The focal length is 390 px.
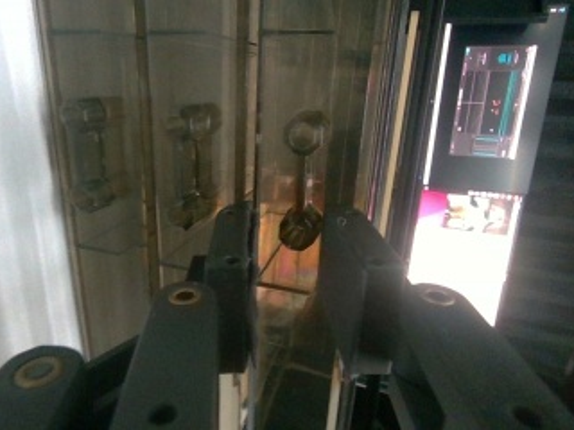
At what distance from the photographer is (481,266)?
74.95 inches

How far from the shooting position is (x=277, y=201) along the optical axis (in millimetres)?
97

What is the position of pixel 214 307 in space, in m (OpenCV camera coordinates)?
(-0.012, 0.016, 0.065)

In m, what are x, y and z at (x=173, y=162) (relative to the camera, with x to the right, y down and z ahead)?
(-0.034, -0.016, 0.114)

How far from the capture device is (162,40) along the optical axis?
0.105 meters

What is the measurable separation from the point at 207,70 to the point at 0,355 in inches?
4.30

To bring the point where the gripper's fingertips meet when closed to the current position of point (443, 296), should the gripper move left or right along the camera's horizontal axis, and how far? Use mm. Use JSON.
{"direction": "right", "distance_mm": 30}

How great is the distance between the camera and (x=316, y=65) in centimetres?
8.6

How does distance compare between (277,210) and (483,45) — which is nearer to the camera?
(277,210)

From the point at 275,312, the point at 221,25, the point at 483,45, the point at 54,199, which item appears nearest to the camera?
the point at 221,25

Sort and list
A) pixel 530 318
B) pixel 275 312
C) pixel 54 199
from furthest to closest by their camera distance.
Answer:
pixel 530 318
pixel 54 199
pixel 275 312

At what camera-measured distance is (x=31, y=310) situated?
0.124 meters

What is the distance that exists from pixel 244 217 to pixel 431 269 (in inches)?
78.23

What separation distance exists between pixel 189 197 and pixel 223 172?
0.013 m

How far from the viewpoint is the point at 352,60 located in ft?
0.281

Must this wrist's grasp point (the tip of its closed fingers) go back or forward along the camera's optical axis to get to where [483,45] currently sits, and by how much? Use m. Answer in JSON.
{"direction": "forward", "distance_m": 1.387}

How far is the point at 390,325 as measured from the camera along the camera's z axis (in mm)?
77

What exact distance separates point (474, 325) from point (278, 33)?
0.068 metres

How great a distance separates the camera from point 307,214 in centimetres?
9.7

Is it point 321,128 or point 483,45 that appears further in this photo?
point 483,45

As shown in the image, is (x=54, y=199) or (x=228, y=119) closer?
(x=228, y=119)

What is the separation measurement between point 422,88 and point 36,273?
1102mm

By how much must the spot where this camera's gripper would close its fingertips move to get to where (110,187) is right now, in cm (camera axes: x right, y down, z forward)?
(-5.6, -1.6, 1.1)

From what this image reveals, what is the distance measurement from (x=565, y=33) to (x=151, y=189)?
191.7 centimetres

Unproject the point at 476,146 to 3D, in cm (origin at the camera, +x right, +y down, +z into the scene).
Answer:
(76.2, -28.1, 165.9)

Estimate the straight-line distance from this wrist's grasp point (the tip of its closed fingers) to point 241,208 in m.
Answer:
0.021

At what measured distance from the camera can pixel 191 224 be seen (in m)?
0.102
